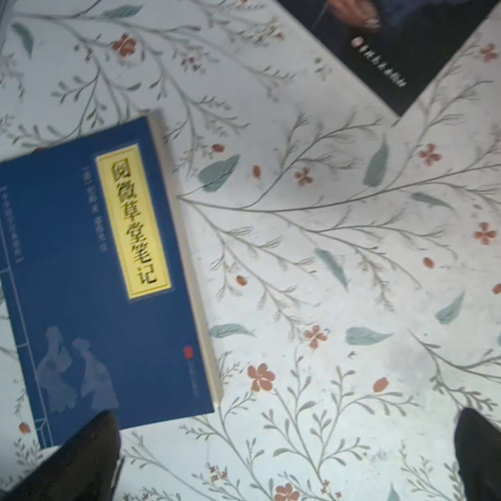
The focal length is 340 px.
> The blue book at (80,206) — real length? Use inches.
Roughly 7.2 inches at its longest.
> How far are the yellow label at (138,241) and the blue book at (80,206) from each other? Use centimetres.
My estimate is 4.6 centimetres.
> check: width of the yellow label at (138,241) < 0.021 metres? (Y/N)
N
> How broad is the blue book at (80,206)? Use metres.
Close to 0.131 metres.
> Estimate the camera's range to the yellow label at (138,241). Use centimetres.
It's about 22.4 centimetres away.
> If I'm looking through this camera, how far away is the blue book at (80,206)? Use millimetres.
That's 228 millimetres.
